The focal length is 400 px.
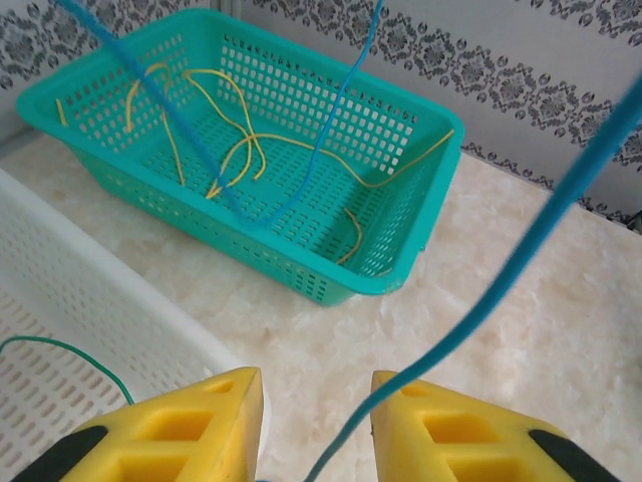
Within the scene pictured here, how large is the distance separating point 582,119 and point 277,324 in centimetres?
49.6

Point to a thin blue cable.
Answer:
(516, 263)

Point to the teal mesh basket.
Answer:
(426,201)

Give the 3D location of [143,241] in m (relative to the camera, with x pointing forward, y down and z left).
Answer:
(0.384, -0.003, 0.166)

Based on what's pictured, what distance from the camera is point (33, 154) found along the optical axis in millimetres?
425

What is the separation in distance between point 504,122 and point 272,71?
0.35 meters

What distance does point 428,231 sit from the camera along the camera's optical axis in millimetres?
312

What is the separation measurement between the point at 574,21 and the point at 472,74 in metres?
0.13

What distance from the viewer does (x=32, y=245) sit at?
11.01 inches

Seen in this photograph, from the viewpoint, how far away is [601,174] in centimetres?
56.4

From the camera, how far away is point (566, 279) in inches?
17.58

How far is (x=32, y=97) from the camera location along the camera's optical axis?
324 mm

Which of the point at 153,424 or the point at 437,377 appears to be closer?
the point at 153,424

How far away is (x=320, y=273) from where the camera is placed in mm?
272

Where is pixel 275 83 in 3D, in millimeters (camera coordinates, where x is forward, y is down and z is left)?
(477, -194, 47)

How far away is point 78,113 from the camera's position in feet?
1.20

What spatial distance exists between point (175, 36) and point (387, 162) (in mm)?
282

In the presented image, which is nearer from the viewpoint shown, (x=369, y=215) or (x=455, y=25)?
(x=369, y=215)

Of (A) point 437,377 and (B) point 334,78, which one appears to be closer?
(A) point 437,377
